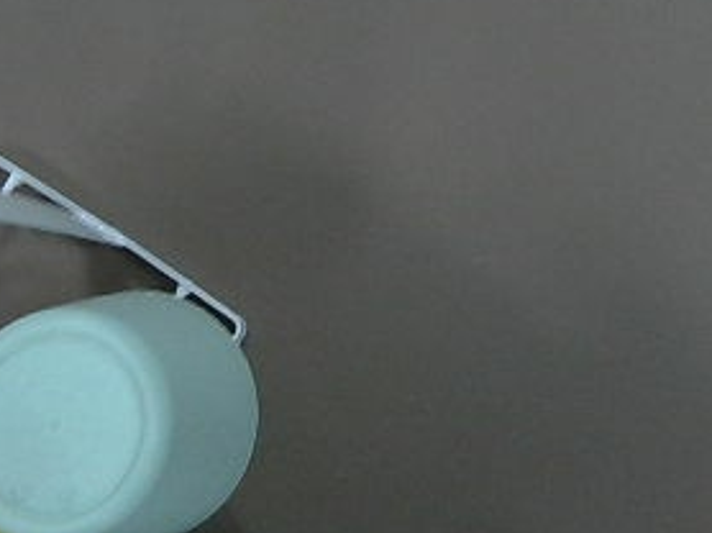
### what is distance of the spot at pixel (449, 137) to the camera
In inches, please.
17.3 inches.

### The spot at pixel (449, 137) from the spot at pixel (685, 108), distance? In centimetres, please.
8.6 centimetres

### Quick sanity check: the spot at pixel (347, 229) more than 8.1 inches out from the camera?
yes

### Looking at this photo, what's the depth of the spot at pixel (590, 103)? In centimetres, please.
Roughly 42.6 centimetres from the viewpoint.

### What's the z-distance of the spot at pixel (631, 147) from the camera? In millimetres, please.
Depth: 422 millimetres.

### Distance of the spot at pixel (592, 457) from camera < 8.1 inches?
no

